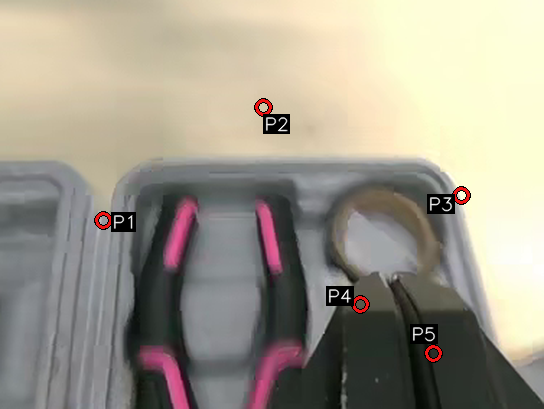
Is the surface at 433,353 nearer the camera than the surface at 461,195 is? Yes.
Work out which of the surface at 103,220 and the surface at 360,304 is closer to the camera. surface at 360,304
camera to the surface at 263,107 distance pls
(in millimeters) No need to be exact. 240
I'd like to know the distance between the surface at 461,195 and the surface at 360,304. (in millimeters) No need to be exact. 153
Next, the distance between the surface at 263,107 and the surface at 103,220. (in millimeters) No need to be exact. 86
